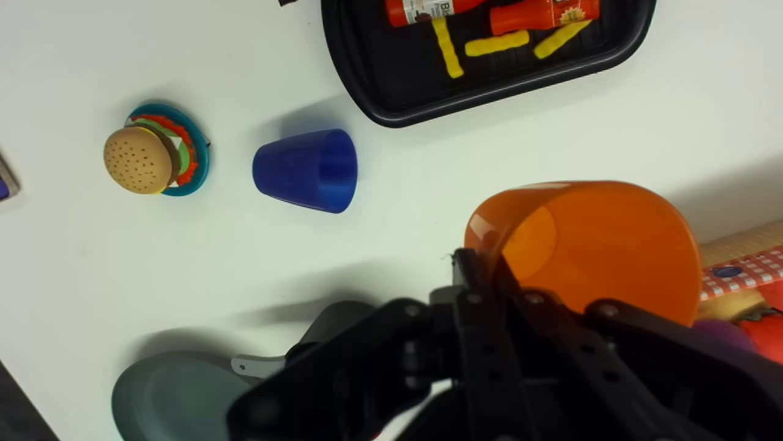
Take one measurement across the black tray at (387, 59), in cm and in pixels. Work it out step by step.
Real span ≈ 23.2 cm
Endpoints: (334, 63), (618, 63)
Span in pixels = 618 - 334 = 284 px
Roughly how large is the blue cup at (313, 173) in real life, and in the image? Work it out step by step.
Real span ≈ 9.8 cm
Endpoints: (253, 179), (356, 169)
Span in pixels = √((356 - 253)² + (179 - 169)²) = 103 px
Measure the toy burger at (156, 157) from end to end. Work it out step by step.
Real span ≈ 9.0 cm
Endpoints: (154, 194), (159, 104)
Span in pixels = √((159 - 154)² + (194 - 104)²) = 90 px
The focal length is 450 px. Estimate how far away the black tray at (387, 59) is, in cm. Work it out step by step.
Distance from the camera = focal length × real span / span in pixels = 450 × 23.2 / 284 = 36.8 cm
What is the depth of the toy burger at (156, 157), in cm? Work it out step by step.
Distance from the camera = focal length × real span / span in pixels = 450 × 9.0 / 90 = 45.0 cm
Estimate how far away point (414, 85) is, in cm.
40.4
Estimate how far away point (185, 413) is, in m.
0.649
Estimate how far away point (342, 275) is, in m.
0.507
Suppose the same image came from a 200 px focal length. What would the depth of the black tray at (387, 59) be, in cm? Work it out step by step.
Distance from the camera = focal length × real span / span in pixels = 200 × 23.2 / 284 = 16.3 cm
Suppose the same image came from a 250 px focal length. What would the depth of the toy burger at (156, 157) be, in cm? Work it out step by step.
Distance from the camera = focal length × real span / span in pixels = 250 × 9.0 / 90 = 25.0 cm
